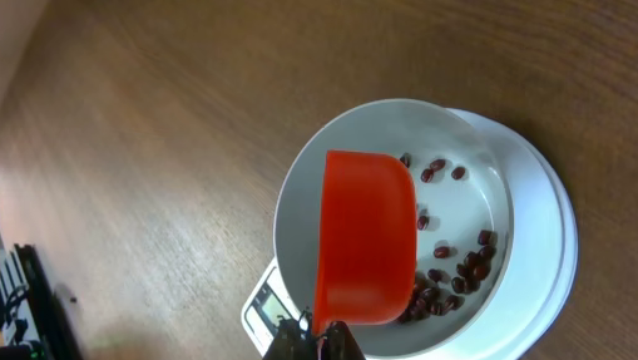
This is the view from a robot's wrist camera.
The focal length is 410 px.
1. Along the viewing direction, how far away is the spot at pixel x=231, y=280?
34.7 cm.
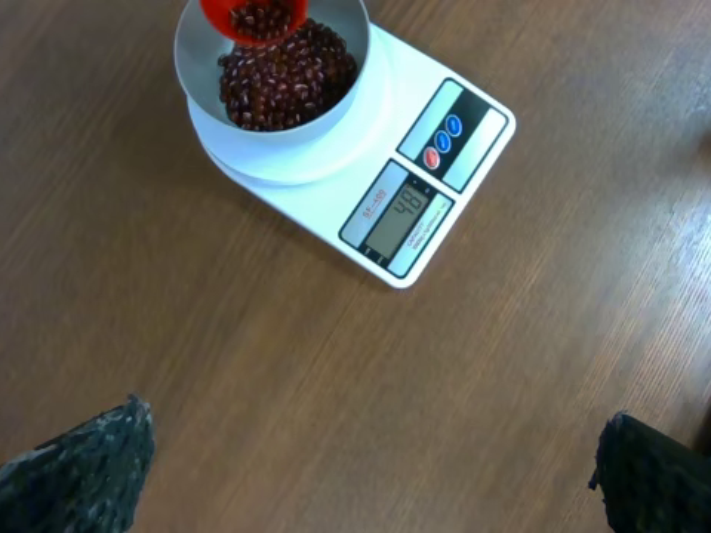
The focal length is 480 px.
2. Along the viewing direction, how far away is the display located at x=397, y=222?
33.5 cm.
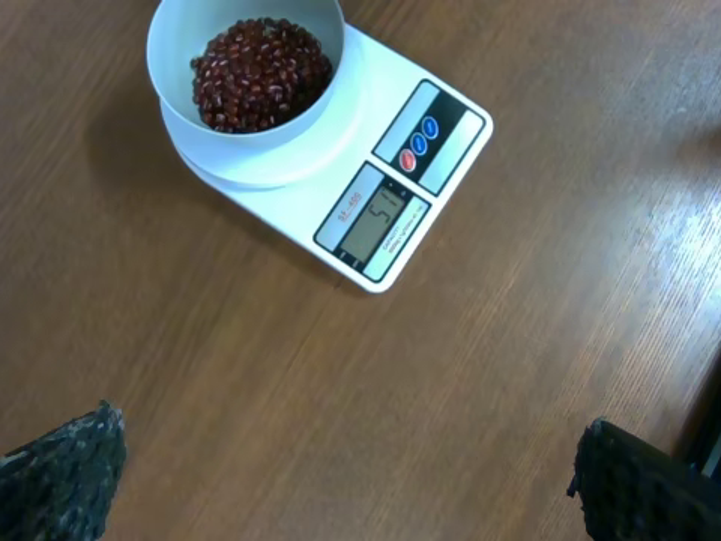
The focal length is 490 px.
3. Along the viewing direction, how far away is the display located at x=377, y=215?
33.7 cm.
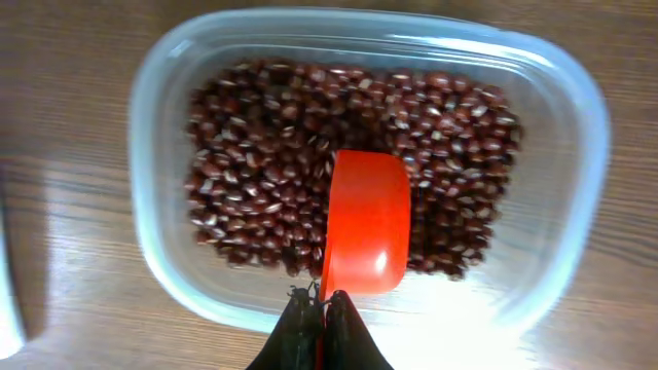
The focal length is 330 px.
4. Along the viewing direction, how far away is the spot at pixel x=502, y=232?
19.2 cm.
